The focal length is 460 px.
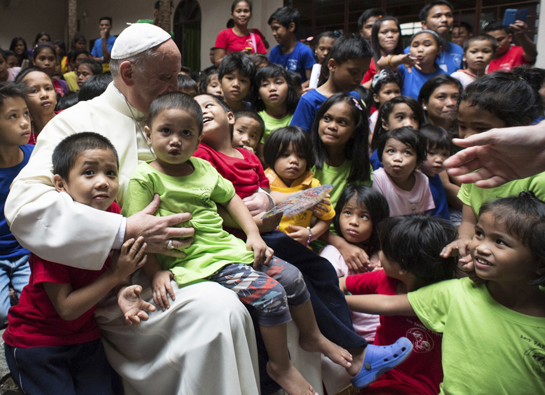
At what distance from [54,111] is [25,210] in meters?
2.35

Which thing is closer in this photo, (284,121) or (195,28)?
(284,121)

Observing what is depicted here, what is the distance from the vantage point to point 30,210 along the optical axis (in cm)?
178

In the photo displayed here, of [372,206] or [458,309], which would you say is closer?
[458,309]

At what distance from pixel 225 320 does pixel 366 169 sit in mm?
1961

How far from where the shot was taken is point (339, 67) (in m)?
3.75

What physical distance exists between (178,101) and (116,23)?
13740 millimetres

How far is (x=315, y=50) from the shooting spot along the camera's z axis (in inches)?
252

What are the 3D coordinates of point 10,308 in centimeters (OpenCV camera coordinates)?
(-117, 49, 204)

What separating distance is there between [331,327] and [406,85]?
3.22 metres

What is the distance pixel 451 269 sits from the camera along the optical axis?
2373 millimetres

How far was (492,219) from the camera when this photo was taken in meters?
1.92

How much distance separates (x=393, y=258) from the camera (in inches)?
94.2

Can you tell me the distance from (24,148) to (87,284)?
1694 mm

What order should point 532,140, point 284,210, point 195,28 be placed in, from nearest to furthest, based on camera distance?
point 532,140 → point 284,210 → point 195,28

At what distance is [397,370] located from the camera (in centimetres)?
240

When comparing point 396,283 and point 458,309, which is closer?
point 458,309

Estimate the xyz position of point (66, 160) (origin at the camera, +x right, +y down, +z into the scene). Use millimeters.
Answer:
(-829, -147, 1831)

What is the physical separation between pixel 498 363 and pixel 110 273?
5.40ft

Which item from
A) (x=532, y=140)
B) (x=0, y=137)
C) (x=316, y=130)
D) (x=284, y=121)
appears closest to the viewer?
(x=532, y=140)

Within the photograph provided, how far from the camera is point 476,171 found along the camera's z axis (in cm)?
202

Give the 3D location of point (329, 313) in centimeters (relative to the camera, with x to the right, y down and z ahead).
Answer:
(30, 61, 238)

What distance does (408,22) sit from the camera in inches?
329
